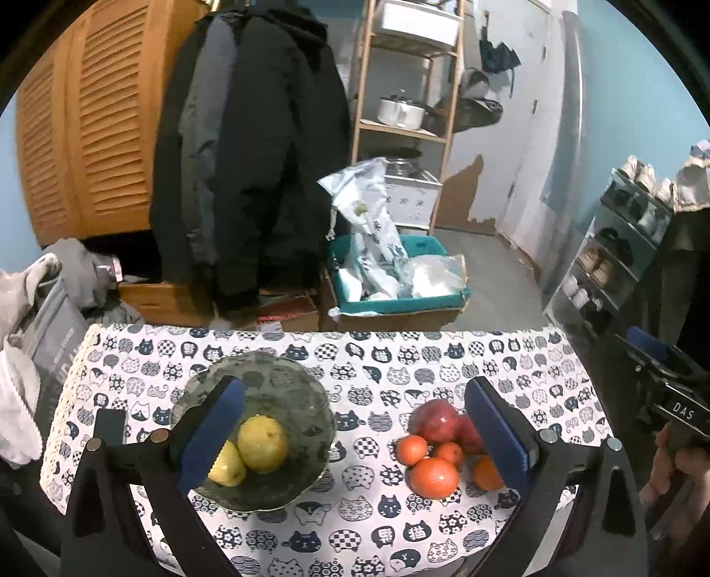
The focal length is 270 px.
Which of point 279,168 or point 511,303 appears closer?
point 279,168

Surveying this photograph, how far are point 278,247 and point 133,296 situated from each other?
60.4 centimetres

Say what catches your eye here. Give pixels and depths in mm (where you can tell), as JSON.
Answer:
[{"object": "dark glass bowl", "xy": [284, 391]}, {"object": "shoe rack", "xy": [621, 248]}, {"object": "table", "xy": [399, 346], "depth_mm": 493}]

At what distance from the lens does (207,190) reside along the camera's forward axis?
19.45 inches

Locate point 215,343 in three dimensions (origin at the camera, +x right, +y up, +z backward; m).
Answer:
(-0.249, -0.079, -0.444)

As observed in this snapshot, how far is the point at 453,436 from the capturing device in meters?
0.34

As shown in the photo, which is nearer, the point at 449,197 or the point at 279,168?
the point at 279,168

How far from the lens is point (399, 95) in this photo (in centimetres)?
82.8

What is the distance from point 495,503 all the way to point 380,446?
20.9 centimetres

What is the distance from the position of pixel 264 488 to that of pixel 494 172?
201.5cm

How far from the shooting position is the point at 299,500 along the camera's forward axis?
288mm

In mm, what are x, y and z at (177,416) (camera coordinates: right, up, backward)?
(-260, -173, -315)

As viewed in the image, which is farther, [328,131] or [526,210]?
[526,210]

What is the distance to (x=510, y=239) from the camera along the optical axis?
1.77m

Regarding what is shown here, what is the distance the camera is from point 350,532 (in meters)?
0.24

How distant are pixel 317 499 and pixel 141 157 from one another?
2.679 ft

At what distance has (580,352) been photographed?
1.00 m

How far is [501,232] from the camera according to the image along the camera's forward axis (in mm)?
1835
